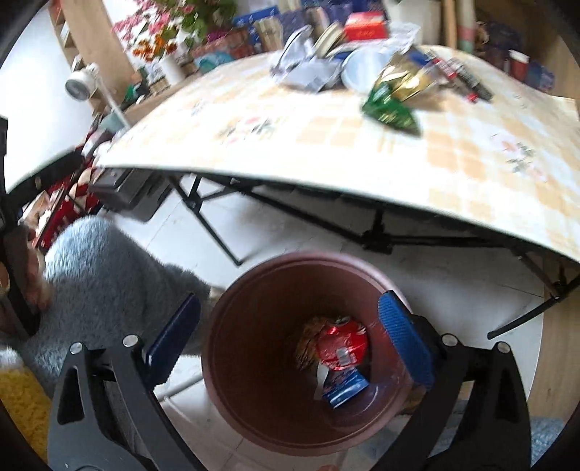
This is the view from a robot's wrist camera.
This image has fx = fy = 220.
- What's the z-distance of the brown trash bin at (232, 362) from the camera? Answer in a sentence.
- I'd say 28.0 cm.
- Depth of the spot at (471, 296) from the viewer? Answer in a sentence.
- It's 46.3 cm away.
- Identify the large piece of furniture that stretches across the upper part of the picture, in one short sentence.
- It is a table with a light-coloured top and dark metal legs.
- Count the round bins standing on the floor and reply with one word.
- One
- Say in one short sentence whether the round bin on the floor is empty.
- No, there are some wrappers inside it.
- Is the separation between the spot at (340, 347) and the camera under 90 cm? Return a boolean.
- true
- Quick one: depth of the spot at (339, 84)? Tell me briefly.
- Approximately 23.4 cm.
